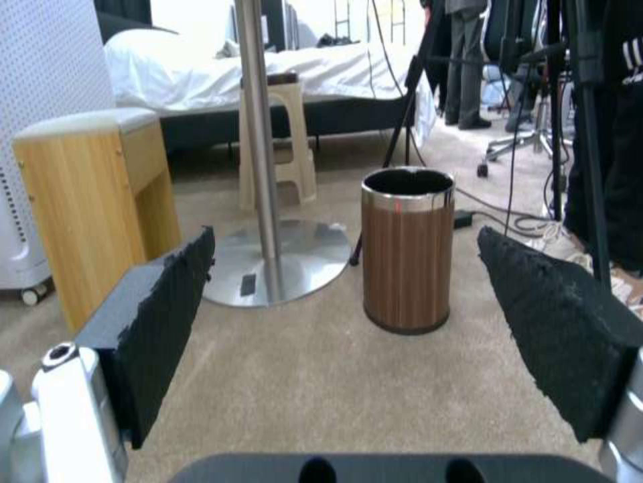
How far is the spot at [337, 242] from me, looking through this camera? (in feet)
I'd say 3.8 feet.
How far back from the lens is the spot at [214, 104]? (in feet)
Roughly 6.5 feet.
How far away does the brown wood-grain bin at [407, 250] sit from the point where this was shot? (in feet)
Approximately 2.3 feet.
How far does the camera sit from the spot at [178, 43]? (in feet)
The camera is 6.7 feet from the spot at [178, 43].
Depth reading at the spot at [212, 49]? (in feet)
Its depth is about 6.9 feet.
